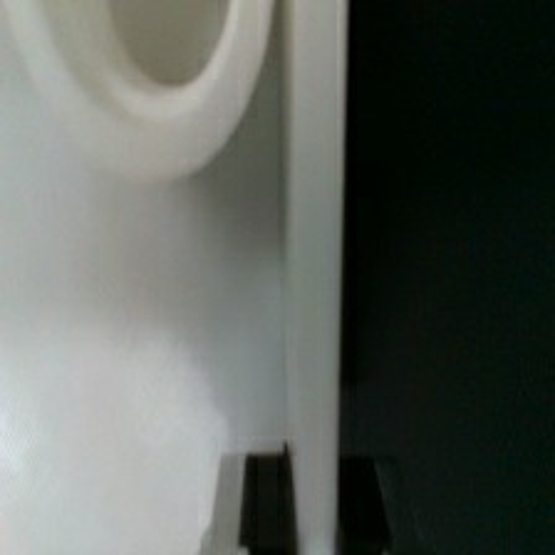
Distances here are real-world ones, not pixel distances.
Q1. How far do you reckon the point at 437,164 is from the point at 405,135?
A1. 0.012 m

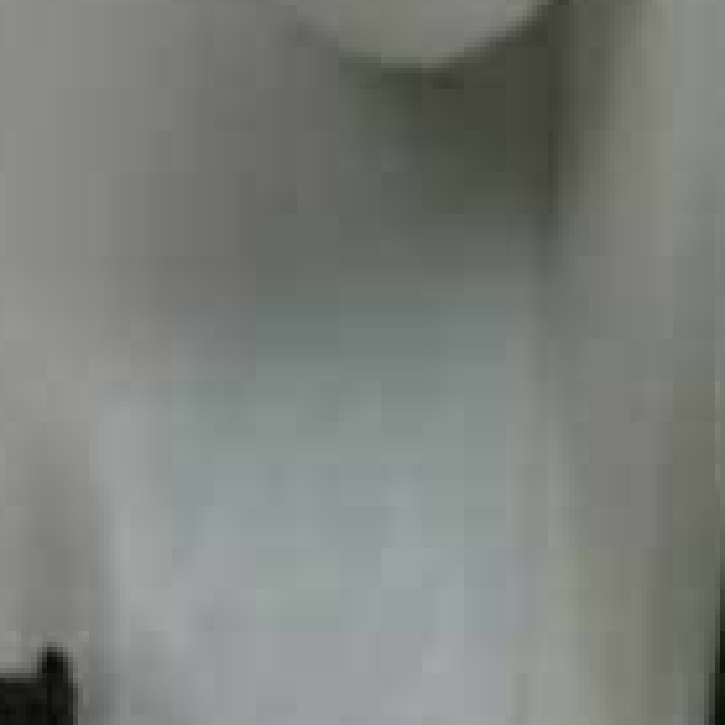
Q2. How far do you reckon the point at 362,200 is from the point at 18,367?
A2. 0.038 m

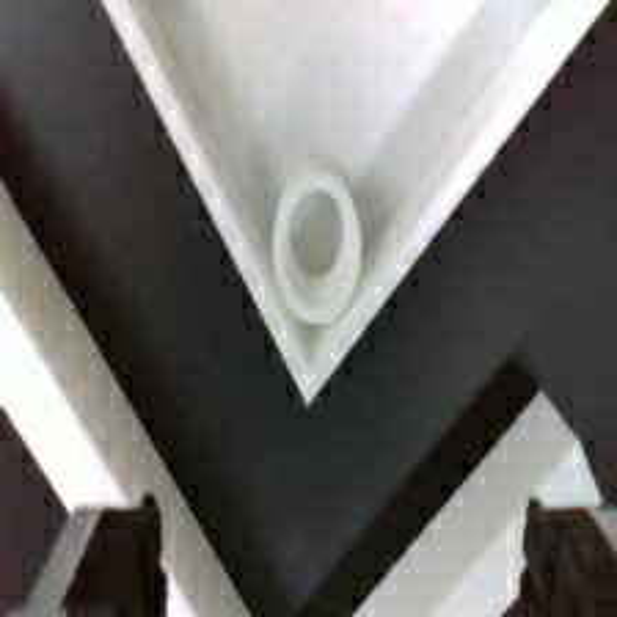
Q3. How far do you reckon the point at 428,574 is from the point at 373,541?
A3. 0.028 m

